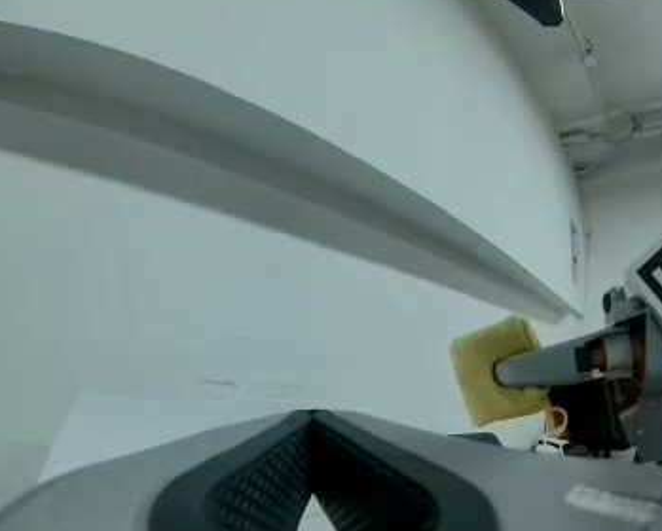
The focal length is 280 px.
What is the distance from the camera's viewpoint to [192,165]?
53.7cm

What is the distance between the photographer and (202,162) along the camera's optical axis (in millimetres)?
550

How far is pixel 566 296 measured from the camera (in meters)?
1.842

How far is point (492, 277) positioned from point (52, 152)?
165.7 cm

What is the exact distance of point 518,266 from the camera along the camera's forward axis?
3.961 ft

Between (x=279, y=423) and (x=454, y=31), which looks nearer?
(x=279, y=423)

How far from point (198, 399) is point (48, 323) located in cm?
31.9

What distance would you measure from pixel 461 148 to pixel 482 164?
15.7 cm

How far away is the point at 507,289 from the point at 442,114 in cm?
105.7

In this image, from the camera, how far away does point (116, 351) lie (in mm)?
422

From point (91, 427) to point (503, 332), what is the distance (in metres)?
0.429

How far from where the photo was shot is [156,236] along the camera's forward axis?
1.594 feet

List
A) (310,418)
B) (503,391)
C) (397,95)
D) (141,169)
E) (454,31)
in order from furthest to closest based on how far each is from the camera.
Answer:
(454,31)
(397,95)
(141,169)
(503,391)
(310,418)

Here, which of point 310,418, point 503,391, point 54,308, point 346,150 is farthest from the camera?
point 346,150

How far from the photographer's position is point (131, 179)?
461 millimetres

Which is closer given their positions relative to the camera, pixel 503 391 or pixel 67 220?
pixel 503 391

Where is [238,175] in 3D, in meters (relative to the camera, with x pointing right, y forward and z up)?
(-0.203, 0.599, 0.202)

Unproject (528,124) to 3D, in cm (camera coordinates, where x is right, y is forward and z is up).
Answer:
(126.1, 155.5, 89.4)

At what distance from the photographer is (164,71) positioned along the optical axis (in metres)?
0.376

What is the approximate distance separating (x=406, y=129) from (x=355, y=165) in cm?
21.6

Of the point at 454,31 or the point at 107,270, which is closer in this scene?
the point at 107,270

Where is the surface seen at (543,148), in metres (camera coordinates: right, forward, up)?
(1.509, 1.735, 0.824)

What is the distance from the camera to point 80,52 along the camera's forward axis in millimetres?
304
